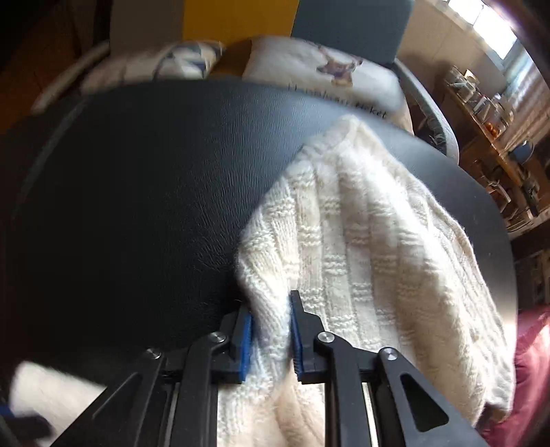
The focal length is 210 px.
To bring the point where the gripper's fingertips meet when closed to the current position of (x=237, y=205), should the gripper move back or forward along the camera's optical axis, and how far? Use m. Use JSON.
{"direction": "forward", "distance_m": 0.043}

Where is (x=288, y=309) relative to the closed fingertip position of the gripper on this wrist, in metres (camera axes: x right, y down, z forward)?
(0.008, -0.003, -0.030)

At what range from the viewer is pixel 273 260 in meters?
0.118

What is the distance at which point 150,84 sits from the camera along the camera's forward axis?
21.6cm

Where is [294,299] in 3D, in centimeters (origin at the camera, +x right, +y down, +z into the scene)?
(1.2, 3.0, 10.5)

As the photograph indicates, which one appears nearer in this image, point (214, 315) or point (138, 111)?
point (214, 315)

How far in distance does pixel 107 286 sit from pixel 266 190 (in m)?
0.159

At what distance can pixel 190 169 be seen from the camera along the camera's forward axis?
177 millimetres

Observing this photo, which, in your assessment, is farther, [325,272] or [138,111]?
[138,111]

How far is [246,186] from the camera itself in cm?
17.9

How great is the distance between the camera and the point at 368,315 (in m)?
0.126

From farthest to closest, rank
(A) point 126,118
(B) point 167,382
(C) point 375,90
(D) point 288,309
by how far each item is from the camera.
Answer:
(C) point 375,90, (A) point 126,118, (D) point 288,309, (B) point 167,382

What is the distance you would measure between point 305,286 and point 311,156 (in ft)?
0.341

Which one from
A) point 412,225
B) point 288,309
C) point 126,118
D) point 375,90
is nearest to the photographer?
point 288,309

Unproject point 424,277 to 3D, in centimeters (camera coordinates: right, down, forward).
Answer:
(10.8, 2.6, 11.9)

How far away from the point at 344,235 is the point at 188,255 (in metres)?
0.115

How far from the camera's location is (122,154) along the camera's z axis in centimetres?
17.2

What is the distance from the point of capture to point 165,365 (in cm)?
5.9

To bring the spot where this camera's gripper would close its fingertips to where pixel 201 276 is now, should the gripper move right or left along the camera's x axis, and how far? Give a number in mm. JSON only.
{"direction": "left", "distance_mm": 51}

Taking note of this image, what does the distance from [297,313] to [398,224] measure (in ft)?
0.319

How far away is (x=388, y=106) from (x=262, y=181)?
53.1 centimetres

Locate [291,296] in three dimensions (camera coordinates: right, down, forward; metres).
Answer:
(0.011, 0.029, 0.109)

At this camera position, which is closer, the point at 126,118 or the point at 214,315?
the point at 214,315

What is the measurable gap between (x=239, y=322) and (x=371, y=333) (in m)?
0.091

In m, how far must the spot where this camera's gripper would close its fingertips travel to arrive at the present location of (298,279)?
0.021

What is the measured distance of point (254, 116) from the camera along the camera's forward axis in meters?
0.209

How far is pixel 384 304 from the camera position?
0.425ft
